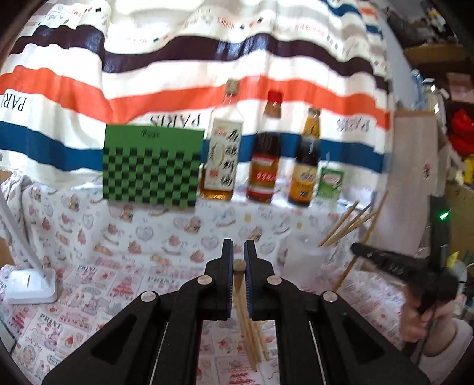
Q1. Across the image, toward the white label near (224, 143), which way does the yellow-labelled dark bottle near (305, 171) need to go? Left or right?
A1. Left

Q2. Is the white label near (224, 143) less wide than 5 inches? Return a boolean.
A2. True

